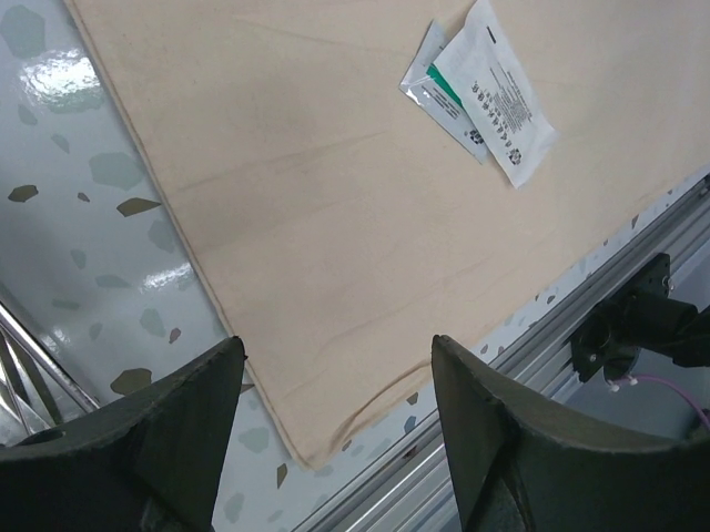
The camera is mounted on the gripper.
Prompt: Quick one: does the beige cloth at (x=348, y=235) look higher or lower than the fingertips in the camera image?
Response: Higher.

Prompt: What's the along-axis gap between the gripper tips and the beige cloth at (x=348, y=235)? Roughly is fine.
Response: 0.11m.

